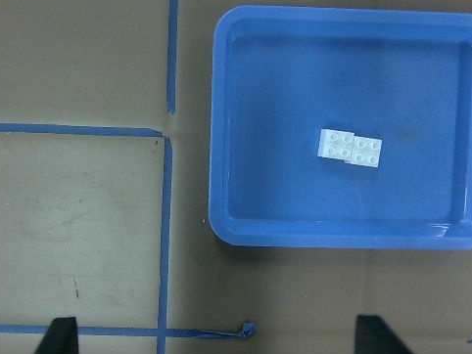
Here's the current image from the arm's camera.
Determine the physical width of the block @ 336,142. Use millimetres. 37 mm
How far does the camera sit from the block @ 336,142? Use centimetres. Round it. 52 cm
